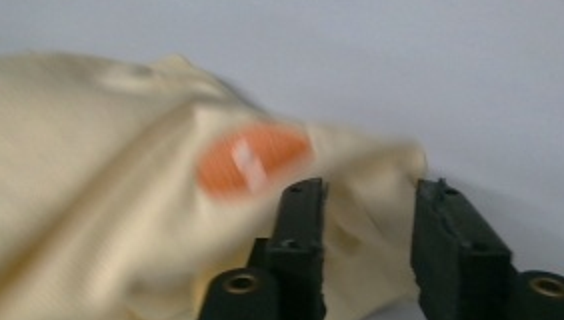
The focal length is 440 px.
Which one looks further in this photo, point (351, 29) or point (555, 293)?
point (351, 29)

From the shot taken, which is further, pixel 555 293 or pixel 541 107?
pixel 541 107

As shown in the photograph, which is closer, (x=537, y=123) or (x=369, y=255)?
(x=369, y=255)

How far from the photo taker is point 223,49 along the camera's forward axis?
28.0 cm

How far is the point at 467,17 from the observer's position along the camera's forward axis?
0.23 meters

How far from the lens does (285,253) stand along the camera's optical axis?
0.07 metres

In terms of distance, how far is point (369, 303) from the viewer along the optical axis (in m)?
0.15

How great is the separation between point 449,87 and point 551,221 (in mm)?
82

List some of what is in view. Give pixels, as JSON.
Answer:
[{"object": "orange label", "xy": [253, 163]}]

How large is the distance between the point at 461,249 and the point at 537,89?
0.536ft

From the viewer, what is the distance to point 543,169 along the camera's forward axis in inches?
6.77

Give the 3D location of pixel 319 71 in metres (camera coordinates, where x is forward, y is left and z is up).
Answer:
(0.244, -0.021, 0.049)

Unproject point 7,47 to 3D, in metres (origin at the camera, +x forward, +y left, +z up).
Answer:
(0.363, 0.212, 0.087)

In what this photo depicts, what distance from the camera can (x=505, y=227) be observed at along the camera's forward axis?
16.4cm

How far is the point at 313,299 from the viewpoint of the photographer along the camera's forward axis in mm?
71

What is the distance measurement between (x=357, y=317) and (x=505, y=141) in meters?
0.10

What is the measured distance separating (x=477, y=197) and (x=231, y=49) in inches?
6.87

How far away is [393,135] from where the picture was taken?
205 millimetres
